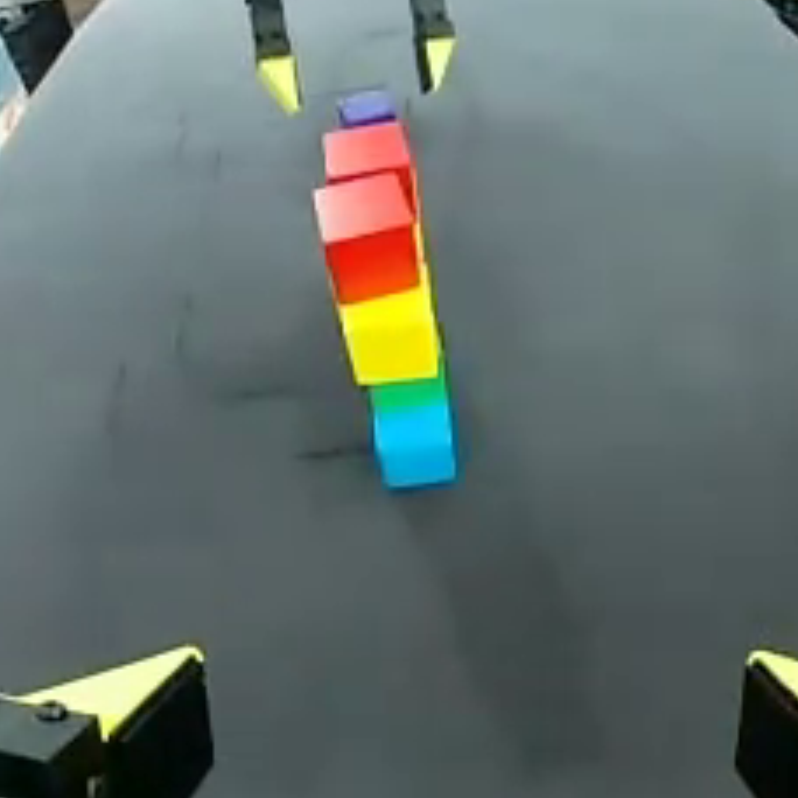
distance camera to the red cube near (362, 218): 235 mm
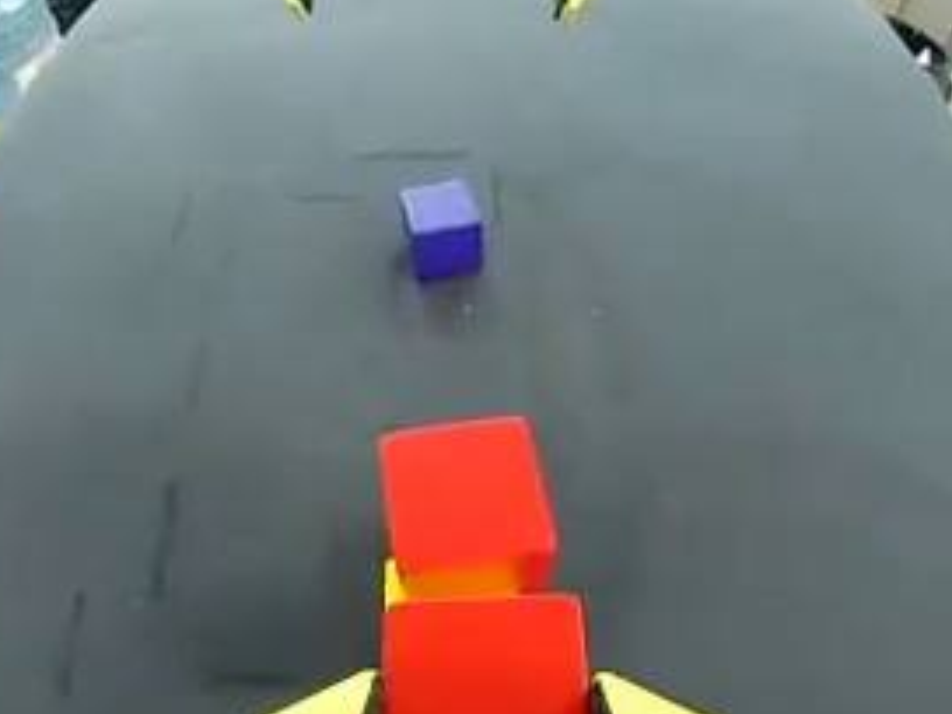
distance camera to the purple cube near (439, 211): 309 mm
